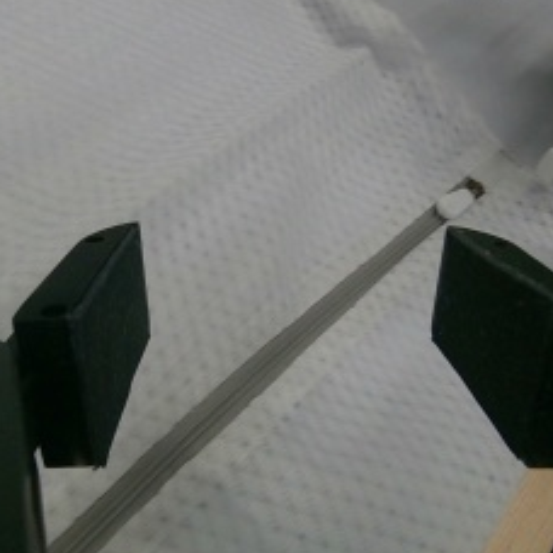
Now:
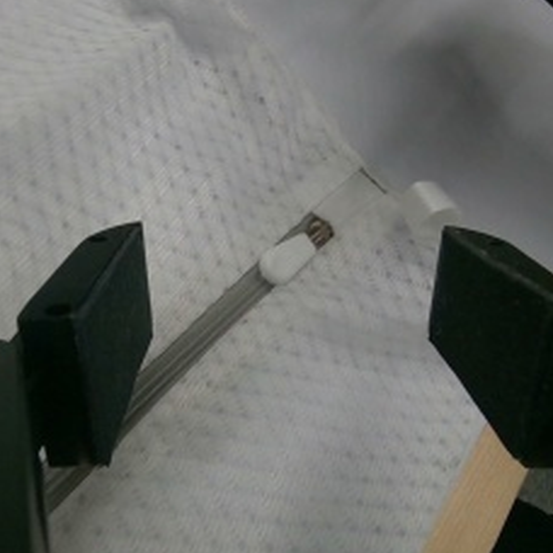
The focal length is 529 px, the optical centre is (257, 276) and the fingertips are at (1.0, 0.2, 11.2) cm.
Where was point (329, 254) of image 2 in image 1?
[483, 204]
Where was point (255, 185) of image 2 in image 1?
[429, 157]
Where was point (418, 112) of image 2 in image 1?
[540, 116]
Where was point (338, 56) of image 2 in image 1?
[480, 74]
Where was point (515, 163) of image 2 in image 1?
out of view
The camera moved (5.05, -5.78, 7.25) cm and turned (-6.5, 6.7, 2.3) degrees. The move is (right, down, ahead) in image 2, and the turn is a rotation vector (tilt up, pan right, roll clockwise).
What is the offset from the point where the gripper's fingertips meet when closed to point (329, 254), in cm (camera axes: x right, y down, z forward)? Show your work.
Match in image 1: (483, 204)
Lens distortion: small
With the camera's turn undone = (483, 204) rotated by (6.5, -6.7, -2.3) degrees = (413, 138)
Parallax in y = 138 - 254 = -116 px
Pixels from centre = 138 - 276 = -138 px
Depth = (focal length × move down - pixels from centre × move ahead) / parallax = (529 × (-5.78) - (-138) × 7.25) / (-116) = (-3057.62 - (-1000.5)) / (-116) = -2057.12 / (-116) = 17.7 cm
Right of the camera = (x - centre x) × depth / focal length = (329 - 257) × 17.7 / 529 = 2.4 cm
Down from the camera = (y - centre y) × depth / focal length = (254 - 276) × 17.7 / 529 = -0.7 cm
Offset = (right, down, depth) - fingertips = (2.4, -0.7, 17.7) - (1.0, 0.2, 11.2) = (1.4, -0.9, 6.5) cm
Between the fingers? no
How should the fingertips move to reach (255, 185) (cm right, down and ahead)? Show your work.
Match in image 1: (429, 157)
Lens distortion: small
With the camera's turn undone = (429, 157) rotated by (6.5, -6.7, -2.3) degrees = (361, 91)
Parallax in x = 361 - 255 = 106 px
Pixels from centre = 361 - 257 = 104 px
Depth = (focal length × move right - pixels from centre × move ahead) / parallax = (529 × 5.05 - 104 × 7.25) / 106 = (2671.45 - 754) / 106 = 1917.45 / 106 = 18.1 cm
Right of the camera = (x - centre x) × depth / focal length = (255 - 257) × 18.1 / 529 = -0.1 cm
Down from the camera = (y - centre y) × depth / focal length = (185 - 276) × 18.1 / 529 = -3.1 cm
Offset = (right, down, depth) - fingertips = (-0.1, -3.1, 18.1) - (1.0, 0.2, 11.2) = (-1.1, -3.3, 6.9) cm
Between the fingers? no
